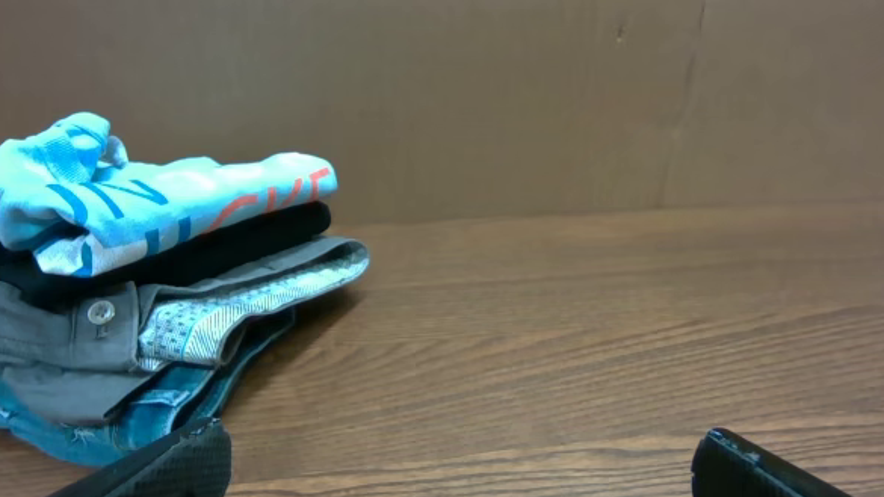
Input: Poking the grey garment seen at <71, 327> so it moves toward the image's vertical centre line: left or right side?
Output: left
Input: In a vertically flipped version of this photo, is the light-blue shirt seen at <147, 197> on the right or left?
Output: left
